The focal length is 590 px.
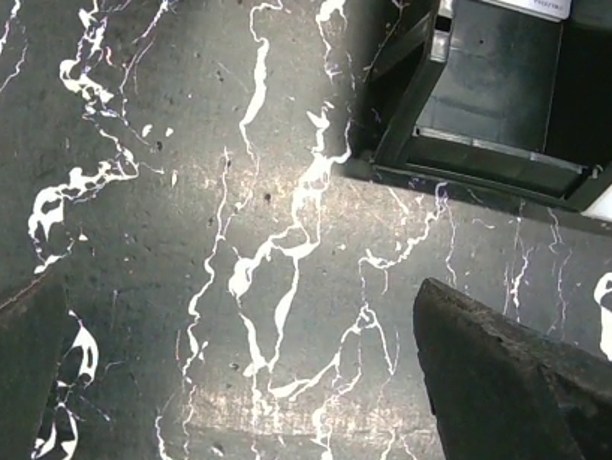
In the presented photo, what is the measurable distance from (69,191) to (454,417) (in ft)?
0.765

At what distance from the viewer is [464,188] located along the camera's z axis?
342 millimetres

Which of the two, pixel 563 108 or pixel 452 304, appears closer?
pixel 452 304

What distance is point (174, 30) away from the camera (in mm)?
306

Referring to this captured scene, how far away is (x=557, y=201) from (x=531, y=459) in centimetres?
25.1

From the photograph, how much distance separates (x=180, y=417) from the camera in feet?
0.989

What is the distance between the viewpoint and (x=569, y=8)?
35.3 centimetres

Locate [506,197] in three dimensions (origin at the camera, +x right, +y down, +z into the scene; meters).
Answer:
(0.113, -0.019, 0.348)

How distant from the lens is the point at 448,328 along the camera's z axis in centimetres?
12.8

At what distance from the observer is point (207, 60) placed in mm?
310

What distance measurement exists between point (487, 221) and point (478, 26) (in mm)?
111

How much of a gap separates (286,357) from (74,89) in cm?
18.0

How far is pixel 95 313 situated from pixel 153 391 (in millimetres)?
50

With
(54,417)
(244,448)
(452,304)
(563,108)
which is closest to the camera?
(452,304)

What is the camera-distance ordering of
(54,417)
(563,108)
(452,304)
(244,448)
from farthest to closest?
(563,108), (244,448), (54,417), (452,304)

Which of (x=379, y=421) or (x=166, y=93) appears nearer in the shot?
(x=166, y=93)

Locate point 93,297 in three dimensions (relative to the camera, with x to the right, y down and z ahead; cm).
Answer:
(-10.9, 3.5, 29.3)

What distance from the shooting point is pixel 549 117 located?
1.148 ft

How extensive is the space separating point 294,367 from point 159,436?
0.257 ft

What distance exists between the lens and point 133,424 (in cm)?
29.6

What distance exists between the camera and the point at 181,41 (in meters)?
0.307

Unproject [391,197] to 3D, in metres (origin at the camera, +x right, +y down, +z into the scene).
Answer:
(0.046, -0.018, 0.331)

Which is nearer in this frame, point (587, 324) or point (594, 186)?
point (594, 186)
